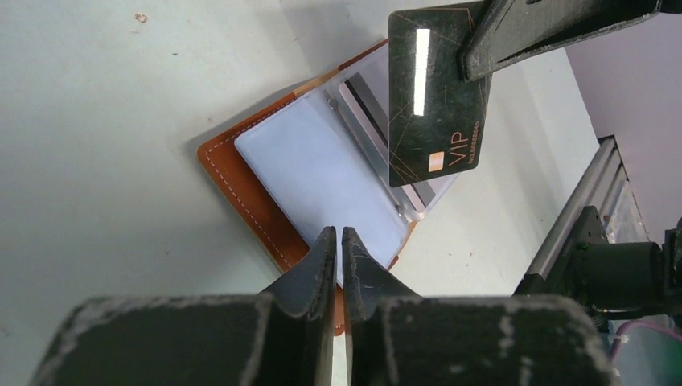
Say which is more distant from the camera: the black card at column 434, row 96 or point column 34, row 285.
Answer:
black card at column 434, row 96
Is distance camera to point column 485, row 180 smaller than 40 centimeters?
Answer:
yes
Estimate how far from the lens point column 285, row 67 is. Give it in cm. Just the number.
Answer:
17.7
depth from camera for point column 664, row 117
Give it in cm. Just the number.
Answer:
49.2
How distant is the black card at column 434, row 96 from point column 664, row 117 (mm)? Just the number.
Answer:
537
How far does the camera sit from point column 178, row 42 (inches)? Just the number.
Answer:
5.7
